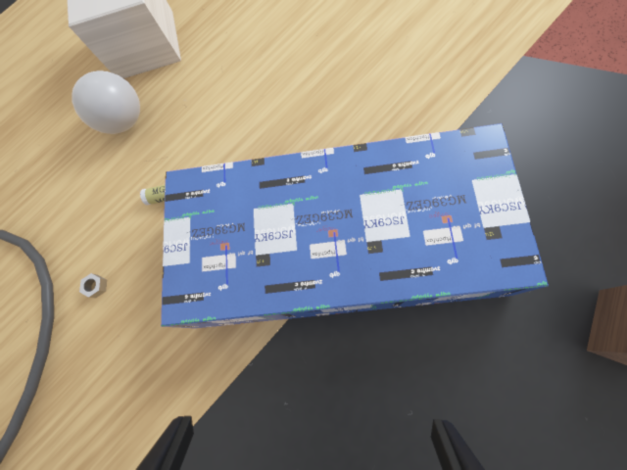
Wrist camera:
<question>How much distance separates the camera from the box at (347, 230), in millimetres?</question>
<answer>That's 174 millimetres.</answer>
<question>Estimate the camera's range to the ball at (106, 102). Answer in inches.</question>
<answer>Its depth is about 8.8 inches.</answer>
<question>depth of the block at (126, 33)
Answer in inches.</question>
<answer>It's 9.3 inches away.</answer>
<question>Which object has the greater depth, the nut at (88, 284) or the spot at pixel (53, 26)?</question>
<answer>the spot at pixel (53, 26)</answer>
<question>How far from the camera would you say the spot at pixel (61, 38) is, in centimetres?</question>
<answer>28.9 centimetres, roughly.</answer>
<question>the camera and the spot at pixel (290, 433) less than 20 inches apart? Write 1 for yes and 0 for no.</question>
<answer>1</answer>
